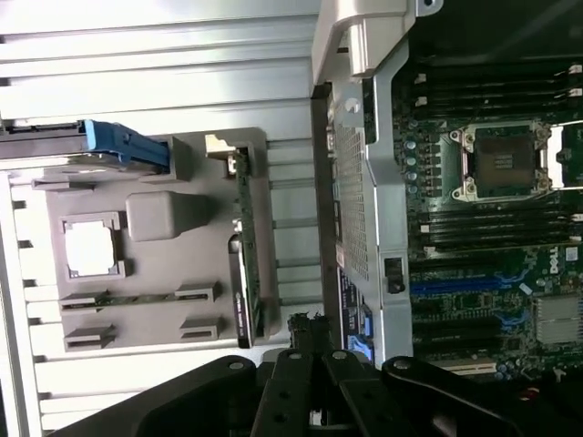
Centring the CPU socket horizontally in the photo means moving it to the left.
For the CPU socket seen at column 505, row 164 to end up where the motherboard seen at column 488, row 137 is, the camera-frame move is 1.8 cm to the left, 2.5 cm up and 0.4 cm back.
